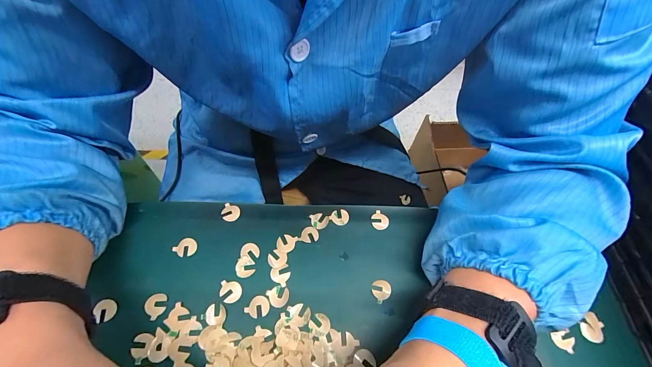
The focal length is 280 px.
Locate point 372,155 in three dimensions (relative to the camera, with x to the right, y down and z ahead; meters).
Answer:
(0.084, -0.051, 0.521)

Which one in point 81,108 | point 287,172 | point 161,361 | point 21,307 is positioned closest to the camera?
point 21,307

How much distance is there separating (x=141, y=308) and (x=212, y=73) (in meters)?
0.220

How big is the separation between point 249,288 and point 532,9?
1.014 feet

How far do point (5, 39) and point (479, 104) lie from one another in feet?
1.268

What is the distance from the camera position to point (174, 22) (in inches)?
9.35

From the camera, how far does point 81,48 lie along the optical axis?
22.9cm

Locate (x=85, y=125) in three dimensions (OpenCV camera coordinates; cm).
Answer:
(-22.0, -5.3, 26.0)

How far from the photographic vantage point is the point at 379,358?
0.740 feet

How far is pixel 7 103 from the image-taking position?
23.3 cm

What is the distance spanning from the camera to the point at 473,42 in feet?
0.798

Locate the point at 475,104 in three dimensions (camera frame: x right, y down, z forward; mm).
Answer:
(150, -79, 285)

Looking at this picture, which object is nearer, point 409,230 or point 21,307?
point 21,307

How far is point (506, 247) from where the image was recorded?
0.638 ft

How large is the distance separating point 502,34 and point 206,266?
31.6cm

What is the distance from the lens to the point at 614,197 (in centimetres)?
22.7

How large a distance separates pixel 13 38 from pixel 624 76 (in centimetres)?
44.3

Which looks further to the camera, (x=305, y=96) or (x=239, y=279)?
(x=305, y=96)

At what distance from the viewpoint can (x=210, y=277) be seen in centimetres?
25.0

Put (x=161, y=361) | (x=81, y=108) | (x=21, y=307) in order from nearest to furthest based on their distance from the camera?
1. (x=21, y=307)
2. (x=161, y=361)
3. (x=81, y=108)

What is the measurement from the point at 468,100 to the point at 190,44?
10.98 inches

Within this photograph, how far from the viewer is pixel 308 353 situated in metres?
0.224
